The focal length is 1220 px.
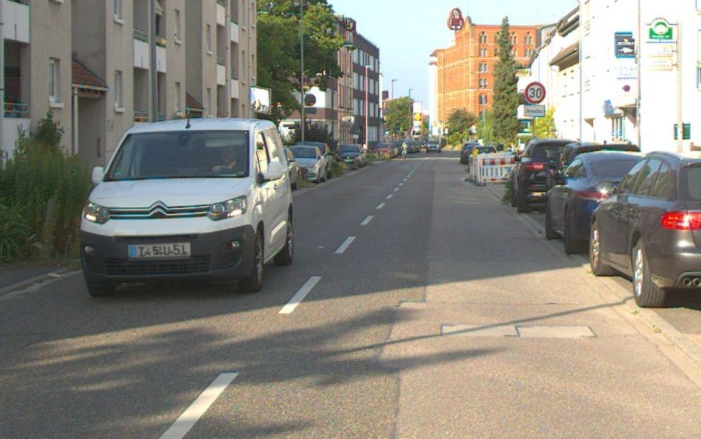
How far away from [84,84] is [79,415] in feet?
99.2

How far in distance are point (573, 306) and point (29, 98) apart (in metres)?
23.2

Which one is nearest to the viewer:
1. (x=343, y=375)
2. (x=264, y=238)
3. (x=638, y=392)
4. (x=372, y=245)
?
(x=638, y=392)

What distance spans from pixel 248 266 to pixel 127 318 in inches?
75.4

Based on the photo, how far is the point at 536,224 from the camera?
2314 cm

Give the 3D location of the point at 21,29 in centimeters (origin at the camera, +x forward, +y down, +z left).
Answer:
(3113, -455, 819)

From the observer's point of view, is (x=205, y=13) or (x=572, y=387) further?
(x=205, y=13)

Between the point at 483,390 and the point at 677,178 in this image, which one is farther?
the point at 677,178

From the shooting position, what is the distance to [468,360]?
8.60 meters

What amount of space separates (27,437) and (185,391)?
1224 millimetres

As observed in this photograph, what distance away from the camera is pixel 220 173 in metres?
13.2

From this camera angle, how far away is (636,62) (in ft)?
147

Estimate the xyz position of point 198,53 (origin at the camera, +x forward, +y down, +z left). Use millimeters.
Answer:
(54583, -7030, 6753)

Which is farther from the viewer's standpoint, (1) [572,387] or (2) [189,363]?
(2) [189,363]

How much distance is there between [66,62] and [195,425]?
29.3 metres

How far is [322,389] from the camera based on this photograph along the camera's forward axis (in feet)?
25.3

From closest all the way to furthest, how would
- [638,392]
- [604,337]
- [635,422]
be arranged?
[635,422] < [638,392] < [604,337]

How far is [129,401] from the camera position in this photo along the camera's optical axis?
7513mm

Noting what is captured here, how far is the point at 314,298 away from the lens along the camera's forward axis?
1221cm

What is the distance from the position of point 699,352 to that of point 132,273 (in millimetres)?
6092

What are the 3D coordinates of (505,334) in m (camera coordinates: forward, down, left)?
(9.79, 0.88, -1.24)

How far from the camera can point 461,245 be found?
17.9 meters

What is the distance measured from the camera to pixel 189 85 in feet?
179
